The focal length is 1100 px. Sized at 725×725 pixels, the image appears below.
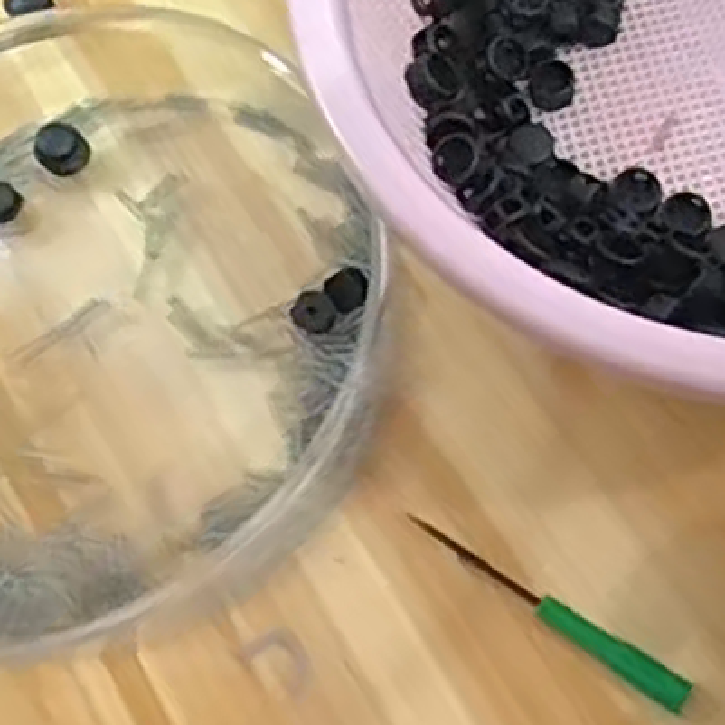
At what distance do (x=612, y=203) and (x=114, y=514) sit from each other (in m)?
0.187

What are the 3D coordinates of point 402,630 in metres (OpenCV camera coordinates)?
(0.014, 0.078, 0.351)

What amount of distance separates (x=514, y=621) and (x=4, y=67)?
0.916ft

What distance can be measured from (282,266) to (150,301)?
46mm

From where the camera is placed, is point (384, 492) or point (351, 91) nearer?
point (351, 91)

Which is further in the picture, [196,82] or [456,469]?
[196,82]

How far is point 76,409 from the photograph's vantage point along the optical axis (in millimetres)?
396

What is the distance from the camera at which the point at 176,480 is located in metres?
0.378

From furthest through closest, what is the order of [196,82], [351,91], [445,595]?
[196,82]
[445,595]
[351,91]

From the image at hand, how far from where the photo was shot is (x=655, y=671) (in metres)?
0.325

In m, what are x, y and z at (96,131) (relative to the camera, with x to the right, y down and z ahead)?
(-0.097, -0.087, 0.423)

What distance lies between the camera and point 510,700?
33.9 centimetres

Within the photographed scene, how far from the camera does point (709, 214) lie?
1.183 ft

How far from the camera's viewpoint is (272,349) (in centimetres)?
38.4

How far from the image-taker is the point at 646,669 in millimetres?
325

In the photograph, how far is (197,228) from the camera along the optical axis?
15.98 inches

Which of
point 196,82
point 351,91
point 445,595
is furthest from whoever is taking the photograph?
point 196,82

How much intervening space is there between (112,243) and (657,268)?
194mm

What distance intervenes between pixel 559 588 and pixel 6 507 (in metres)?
0.178

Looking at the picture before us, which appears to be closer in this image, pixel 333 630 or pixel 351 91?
pixel 351 91

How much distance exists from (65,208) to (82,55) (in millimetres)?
66

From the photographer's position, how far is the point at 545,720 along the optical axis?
1.102ft

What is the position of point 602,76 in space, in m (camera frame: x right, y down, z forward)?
(0.086, -0.103, 0.383)
